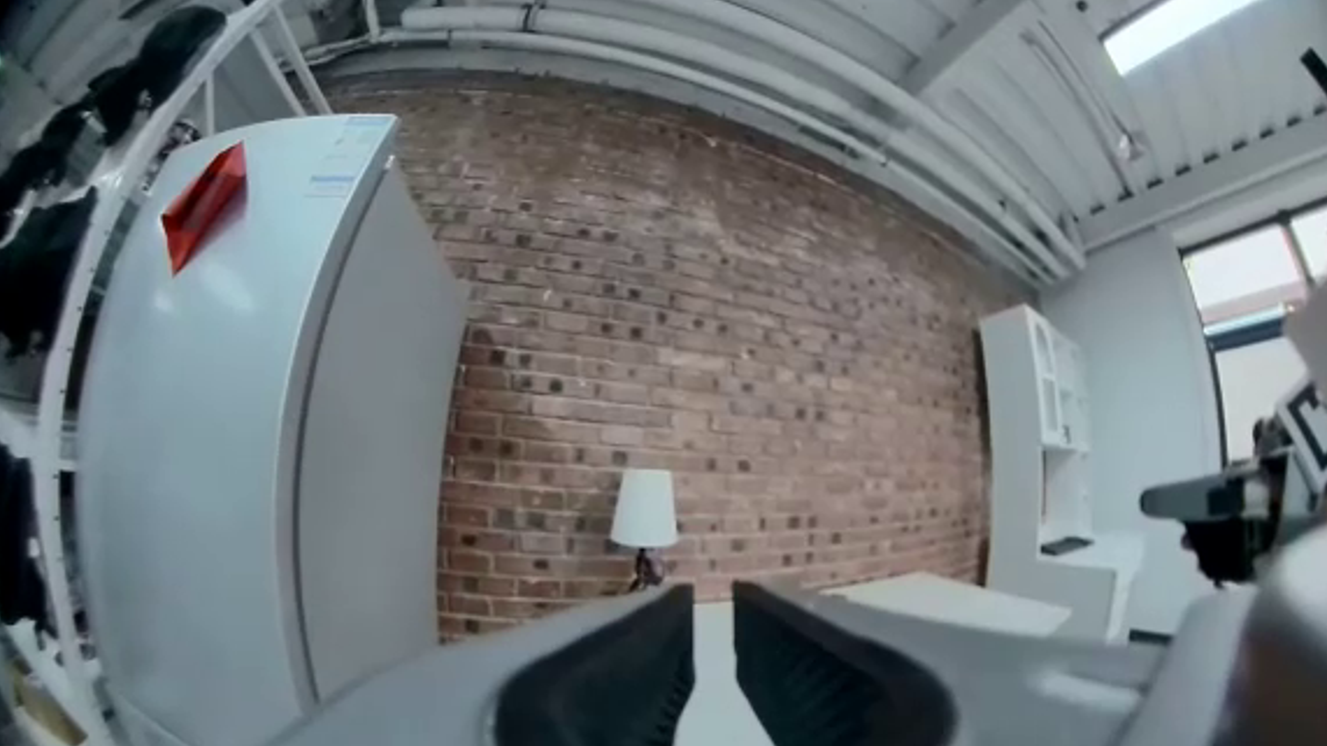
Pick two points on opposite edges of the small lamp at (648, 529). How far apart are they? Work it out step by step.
Physical span ≈ 15.2 cm
Endpoints: (612, 529), (677, 529)
Span in pixels = 677 - 612 = 65 px
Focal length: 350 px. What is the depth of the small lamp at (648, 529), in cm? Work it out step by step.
Distance from the camera = focal length * physical span / span in pixels = 350 * 15.2 / 65 = 81.8 cm
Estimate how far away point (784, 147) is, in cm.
127.2
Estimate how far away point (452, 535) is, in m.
0.750
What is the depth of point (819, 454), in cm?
111.7
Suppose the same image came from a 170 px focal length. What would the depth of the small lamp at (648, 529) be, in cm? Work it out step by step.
Distance from the camera = focal length * physical span / span in pixels = 170 * 15.2 / 65 = 39.8 cm
